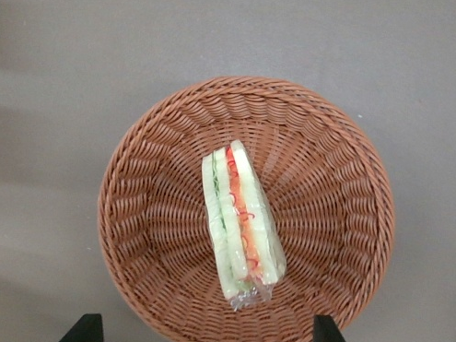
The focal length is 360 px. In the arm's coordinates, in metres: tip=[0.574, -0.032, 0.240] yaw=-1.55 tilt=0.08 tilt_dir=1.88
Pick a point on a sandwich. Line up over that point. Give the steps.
Sandwich: pixel (241, 227)
Spot straight below the gripper: (233, 238)
Error right in the image ≈ 0.006 m
Error up in the image ≈ 0.008 m
Image right, in the arm's axes = (cos(yaw), sin(yaw)) = (cos(-1.55), sin(-1.55)) = (0.021, -1.000)
Image up, in the arm's axes = (-sin(yaw), cos(yaw)) = (1.000, 0.021)
Move = error right · image right + error up · image up = 0.006 · (0.021, -1.000) + 0.008 · (1.000, 0.021) = (0.008, -0.006) m
New position = tip + move = (0.574, -0.032) + (0.008, -0.006) = (0.582, -0.038) m
Length of the move = √(0.008² + (-0.006)²) = 0.010 m
Already lined up (within 0.02 m)? 0.010 < 0.02, so yes
